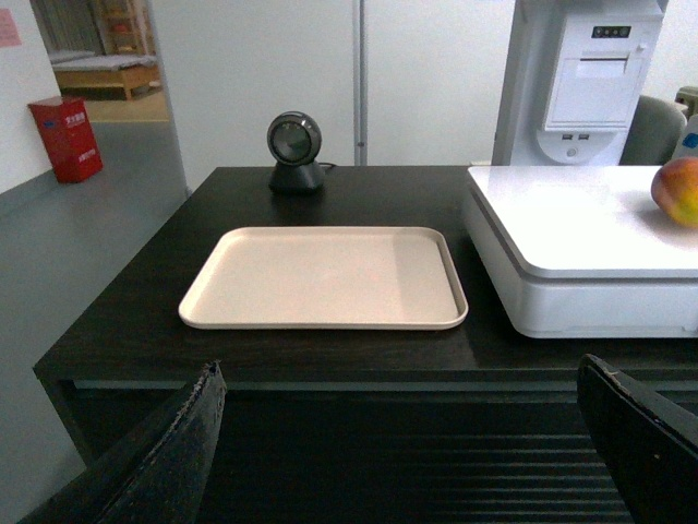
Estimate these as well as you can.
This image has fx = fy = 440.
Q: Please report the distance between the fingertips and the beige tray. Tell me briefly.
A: Looks like 44.5 centimeters.
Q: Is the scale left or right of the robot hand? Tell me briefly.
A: Should be right.
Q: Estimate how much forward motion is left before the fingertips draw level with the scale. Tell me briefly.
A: Looks like 24.0 centimeters.
